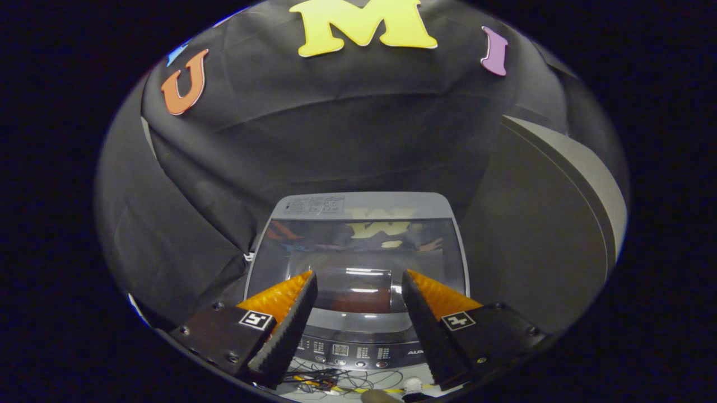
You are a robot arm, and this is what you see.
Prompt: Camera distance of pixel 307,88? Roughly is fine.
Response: Roughly 23 cm from the viewpoint.

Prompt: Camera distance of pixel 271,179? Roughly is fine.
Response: Roughly 40 cm from the viewpoint.

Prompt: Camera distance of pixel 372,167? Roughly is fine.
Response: Roughly 38 cm from the viewpoint.

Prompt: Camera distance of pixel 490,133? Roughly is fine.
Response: Roughly 30 cm from the viewpoint.

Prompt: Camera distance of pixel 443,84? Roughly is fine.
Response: Roughly 22 cm from the viewpoint.

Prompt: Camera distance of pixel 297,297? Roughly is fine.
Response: Roughly 10 cm from the viewpoint.

